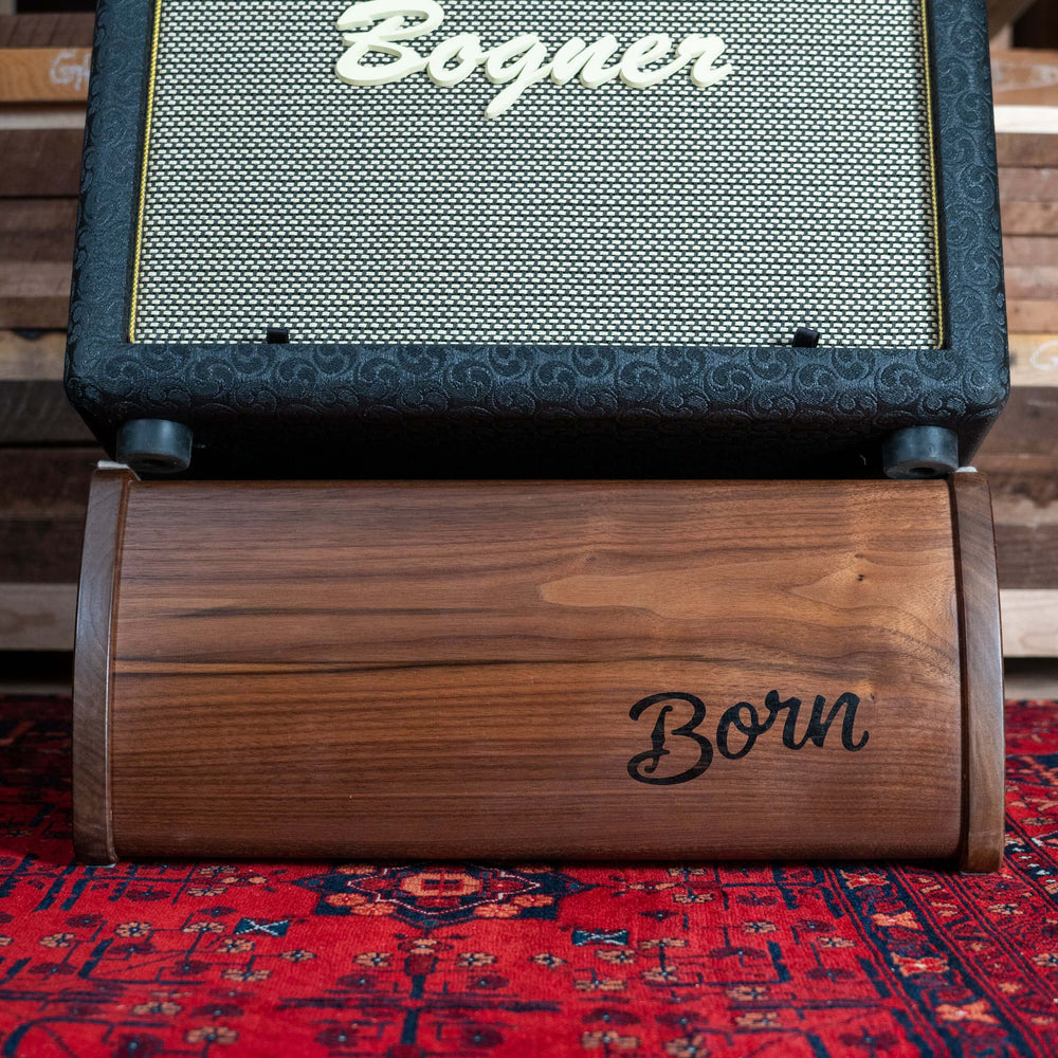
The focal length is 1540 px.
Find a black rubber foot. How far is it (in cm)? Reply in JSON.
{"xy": [920, 453], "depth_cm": 76.7}
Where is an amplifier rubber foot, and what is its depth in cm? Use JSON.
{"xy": [154, 445], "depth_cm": 76.8}
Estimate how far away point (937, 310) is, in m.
0.770
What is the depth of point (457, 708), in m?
0.747
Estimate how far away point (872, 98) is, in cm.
79.0
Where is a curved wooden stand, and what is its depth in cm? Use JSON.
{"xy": [537, 668], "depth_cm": 74.8}
